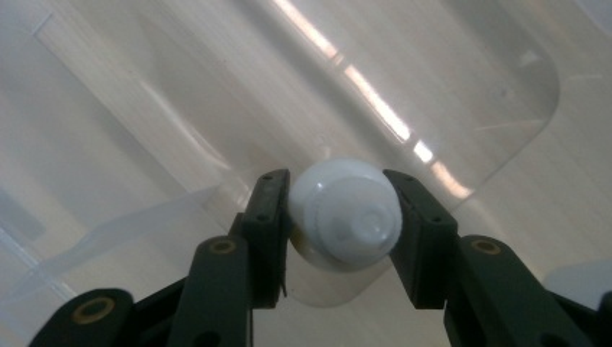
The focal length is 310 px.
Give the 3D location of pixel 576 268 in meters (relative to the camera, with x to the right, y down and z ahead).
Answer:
(0.140, 0.049, 0.161)

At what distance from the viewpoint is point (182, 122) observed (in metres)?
0.163

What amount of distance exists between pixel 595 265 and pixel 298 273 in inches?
6.05

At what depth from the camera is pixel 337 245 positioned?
0.075 m

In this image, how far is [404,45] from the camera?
15.4 cm

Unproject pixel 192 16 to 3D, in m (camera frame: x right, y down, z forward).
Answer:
(-0.057, -0.079, 0.157)

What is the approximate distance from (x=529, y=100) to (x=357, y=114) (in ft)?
0.278

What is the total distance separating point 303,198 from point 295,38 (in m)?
0.104

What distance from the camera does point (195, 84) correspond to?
16.1cm

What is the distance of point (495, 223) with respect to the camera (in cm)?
16.1

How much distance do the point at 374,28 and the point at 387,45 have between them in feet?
0.035

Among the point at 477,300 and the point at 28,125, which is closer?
the point at 477,300

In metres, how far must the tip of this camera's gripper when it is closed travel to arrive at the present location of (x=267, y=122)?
0.065

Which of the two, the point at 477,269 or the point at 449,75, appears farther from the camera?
the point at 449,75

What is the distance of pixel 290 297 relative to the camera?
170 mm

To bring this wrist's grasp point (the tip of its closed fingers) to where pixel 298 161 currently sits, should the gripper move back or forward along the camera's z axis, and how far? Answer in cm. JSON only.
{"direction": "forward", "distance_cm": 5.0}

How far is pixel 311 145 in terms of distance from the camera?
161mm

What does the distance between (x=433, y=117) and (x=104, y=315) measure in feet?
0.499

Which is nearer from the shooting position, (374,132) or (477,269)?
(477,269)

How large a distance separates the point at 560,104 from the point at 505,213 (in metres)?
0.059

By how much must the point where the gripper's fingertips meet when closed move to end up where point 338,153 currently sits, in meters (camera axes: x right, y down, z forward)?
(0.008, -0.016, 0.049)

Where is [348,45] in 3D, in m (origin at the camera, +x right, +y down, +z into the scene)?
(0.021, -0.063, 0.155)

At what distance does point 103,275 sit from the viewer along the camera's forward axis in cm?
17.3

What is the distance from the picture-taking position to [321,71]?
15.7 centimetres

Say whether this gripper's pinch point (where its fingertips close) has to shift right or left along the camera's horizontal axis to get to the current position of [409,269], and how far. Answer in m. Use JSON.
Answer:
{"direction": "right", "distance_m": 0.018}
